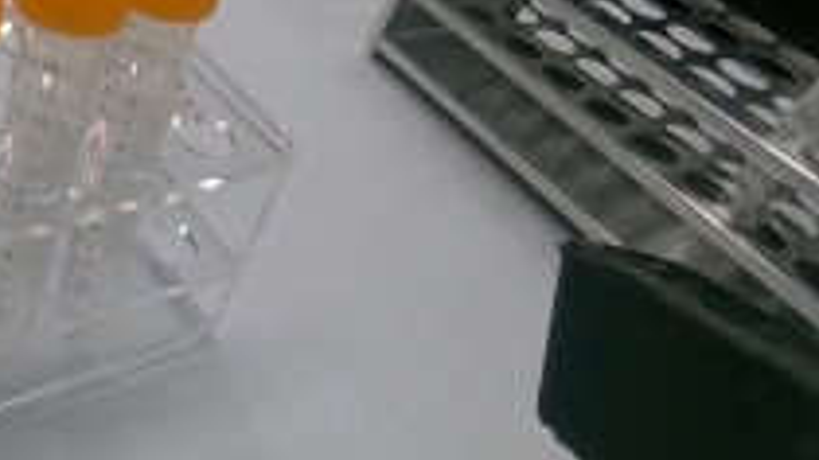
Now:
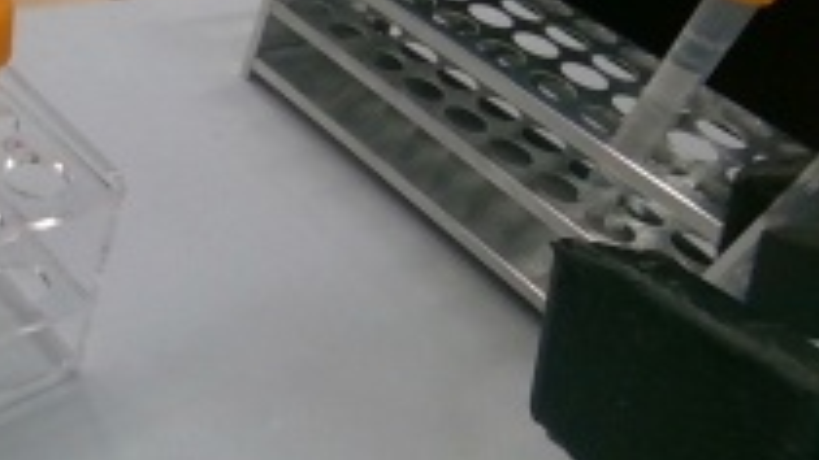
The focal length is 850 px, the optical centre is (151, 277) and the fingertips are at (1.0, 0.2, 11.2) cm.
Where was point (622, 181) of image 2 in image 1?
[779, 182]
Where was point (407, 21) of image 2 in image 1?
[555, 6]
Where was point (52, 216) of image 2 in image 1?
[218, 176]
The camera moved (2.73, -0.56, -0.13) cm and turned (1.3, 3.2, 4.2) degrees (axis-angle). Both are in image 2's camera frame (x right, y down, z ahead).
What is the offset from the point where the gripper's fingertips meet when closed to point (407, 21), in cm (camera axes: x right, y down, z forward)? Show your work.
Same point in image 1: (555, 6)
Lens distortion: small
With the camera's turn undone = (555, 6) rotated by (-1.3, -3.2, -4.2) degrees = (476, 7)
Shift in x = 476 − 407 = 69 px
Pixels from centre = 476 − 151 = 325 px
Depth = (focal length × move right − pixels from centre × move ahead) ÷ shift = (850 × 2.73 − 325 × (-0.13)) ÷ 69 = (2320.5 − (-42.25)) ÷ 69 = 2362.75 ÷ 69 = 34.2 cm
Right of the camera = (x − centre x) × depth ÷ focal length = (407 − 151) × 34.2 ÷ 850 = 10.3 cm
Down from the camera = (y − centre y) × depth ÷ focal length = (21 − 277) × 34.2 ÷ 850 = -10.3 cm
From the fingertips = (right, down, depth) − fingertips = (10.3, -10.3, 34.2) − (1.0, 0.2, 11.2) = (9.3, -10.5, 23.0) cm
Between the fingers? no
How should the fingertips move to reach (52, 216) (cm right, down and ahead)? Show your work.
Same point in image 1: (218, 176)
Lens distortion: small
With the camera's turn undone = (218, 176) rotated by (-1.3, -3.2, -4.2) degrees = (164, 193)
Shift in x = 164 − 52 = 112 px
Pixels from centre = 164 − 151 = 13 px
Depth = (focal length × move right − pixels from centre × move ahead) ÷ shift = (850 × 2.73 − 13 × (-0.13)) ÷ 112 = (2320.5 − (-1.69)) ÷ 112 = 2322.19 ÷ 112 = 20.7 cm
Right of the camera = (x − centre x) × depth ÷ focal length = (52 − 151) × 20.7 ÷ 850 = -2.4 cm
Down from the camera = (y − centre y) × depth ÷ focal length = (216 − 277) × 20.7 ÷ 850 = -1.5 cm
From the fingertips = (right, down, depth) − fingertips = (-2.4, -1.5, 20.7) − (1.0, 0.2, 11.2) = (-3.4, -1.7, 9.5) cm
Between the fingers? no
